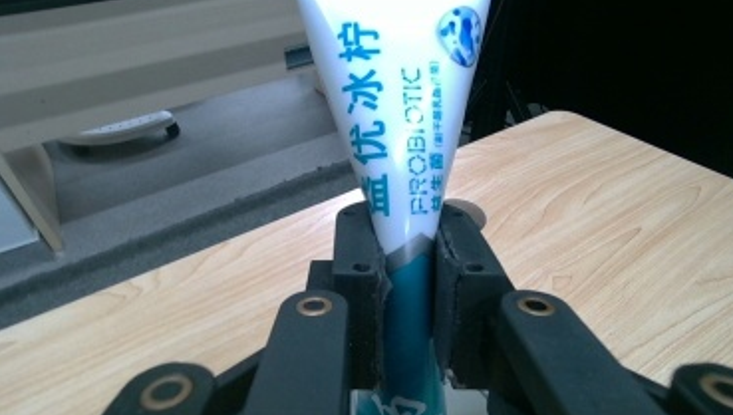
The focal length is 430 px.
Q1. How far from the camera would you say point (161, 249) is? Give it in meters. Just the number.
A1. 1.20

Q2. How far off is point (569, 201) from point (151, 124)? Give it in meters. Just the number.
A2. 1.55

Q3. How much distance separates the camera from point (151, 124)? Give it in meters. Just the number.
A3. 1.56

Q4. How much farther from the camera is point (146, 209) than point (626, 342)? Give it in meters. Just the number.
A4. 1.06

Q5. In terms of depth, which comes first from the camera: point (569, 201) or point (489, 64)?
A5. point (569, 201)

Q6. I want to know how far point (203, 175) is from the camera. Give it in meters. Just the number.
A6. 1.48

Q7. How far apart are point (626, 342) and point (203, 175) in real space, point to point? Give it in meters. Just the number.
A7. 1.42

